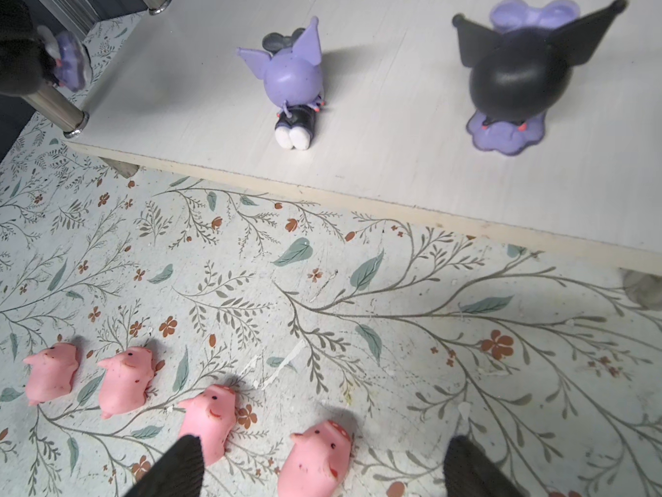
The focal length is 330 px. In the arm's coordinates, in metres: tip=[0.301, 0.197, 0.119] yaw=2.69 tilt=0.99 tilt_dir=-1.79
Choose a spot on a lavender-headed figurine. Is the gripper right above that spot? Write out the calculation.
Lavender-headed figurine: pixel (287, 66)
Spot straight below the gripper: (384, 449)
Offset right in the picture ≈ -0.019 m
Offset up in the picture ≈ 0.179 m
Picture right, in the arm's axes = (cos(yaw), sin(yaw)) = (cos(2.69), sin(2.69)) = (-0.900, 0.436)
Picture up, in the arm's axes = (-sin(yaw), cos(yaw)) = (-0.436, -0.900)
Move = offset right × picture right + offset up × picture up = -0.019 × (-0.900, 0.436) + 0.179 × (-0.436, -0.900) = (-0.061, -0.169) m
New position = tip + move = (0.301, 0.197) + (-0.061, -0.169) = (0.240, 0.028) m
Distance to move = √((-0.061)² + (-0.169)²) = 0.180 m
Lined up (within 0.02 m)? 0.180 ≥ 0.02, so no
